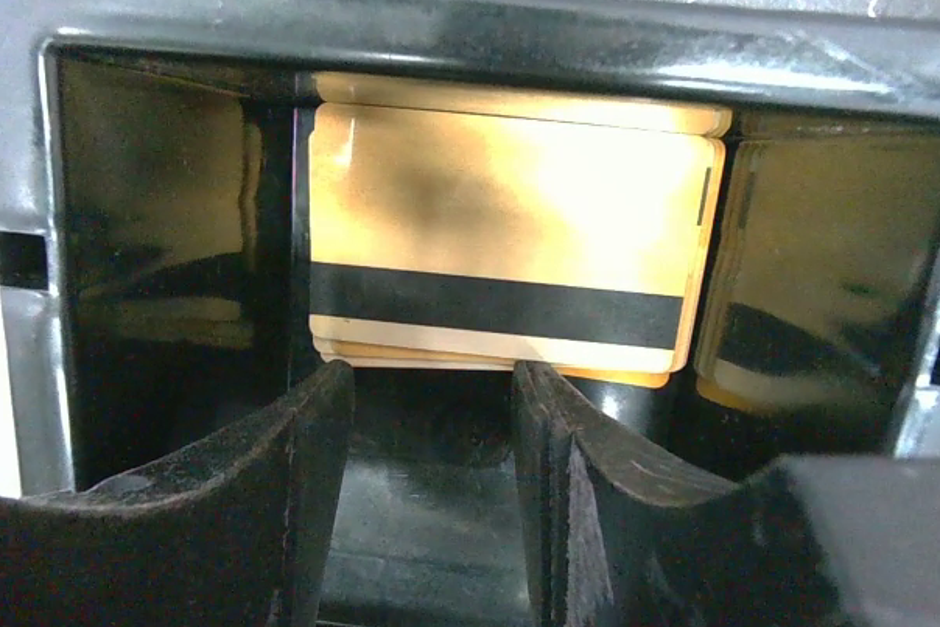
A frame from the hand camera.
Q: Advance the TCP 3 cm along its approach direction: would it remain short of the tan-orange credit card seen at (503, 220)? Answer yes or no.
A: no
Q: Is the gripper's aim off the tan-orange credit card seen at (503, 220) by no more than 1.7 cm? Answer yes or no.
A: no
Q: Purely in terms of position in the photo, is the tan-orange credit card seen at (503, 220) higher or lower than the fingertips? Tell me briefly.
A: In the photo, the tan-orange credit card seen at (503, 220) appears higher than the fingertips.
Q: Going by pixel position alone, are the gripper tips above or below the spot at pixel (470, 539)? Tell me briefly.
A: The gripper tips appear above the spot at pixel (470, 539) in the picture.
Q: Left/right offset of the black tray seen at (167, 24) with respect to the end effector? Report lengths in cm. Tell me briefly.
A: 2.8 cm to the left, roughly.
